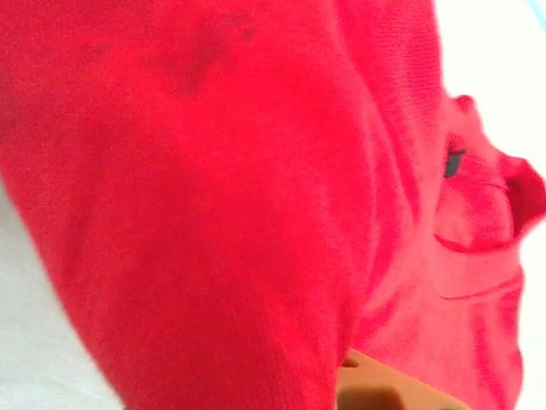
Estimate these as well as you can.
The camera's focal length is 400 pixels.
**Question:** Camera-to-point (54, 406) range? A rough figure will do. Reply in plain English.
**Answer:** Point (54, 406) lies at roughly 0.13 m from the camera.

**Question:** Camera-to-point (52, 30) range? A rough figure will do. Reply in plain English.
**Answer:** Point (52, 30) lies at roughly 0.11 m from the camera.

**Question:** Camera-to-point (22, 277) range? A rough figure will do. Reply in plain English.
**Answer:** Point (22, 277) lies at roughly 0.13 m from the camera.

